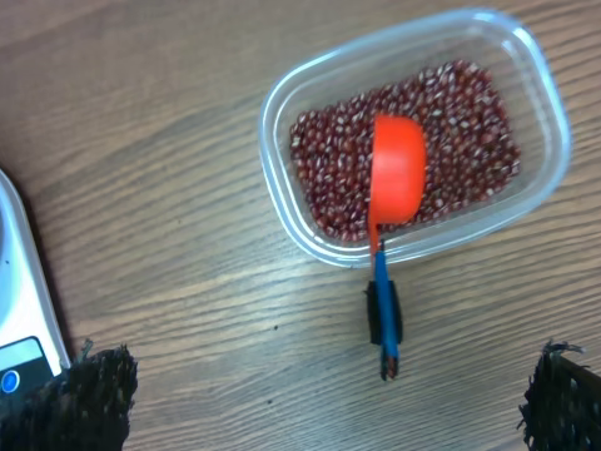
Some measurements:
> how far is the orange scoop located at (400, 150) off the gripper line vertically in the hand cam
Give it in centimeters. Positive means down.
-1.7
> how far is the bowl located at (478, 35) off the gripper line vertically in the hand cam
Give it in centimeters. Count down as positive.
-7.3
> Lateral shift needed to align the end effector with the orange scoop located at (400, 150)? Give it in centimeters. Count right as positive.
3.2
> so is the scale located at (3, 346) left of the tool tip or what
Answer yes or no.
Yes.
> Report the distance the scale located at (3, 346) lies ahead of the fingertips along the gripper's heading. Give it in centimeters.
13.6
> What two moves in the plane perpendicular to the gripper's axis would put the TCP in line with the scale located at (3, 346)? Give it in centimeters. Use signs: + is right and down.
(-22.2, 11.4)
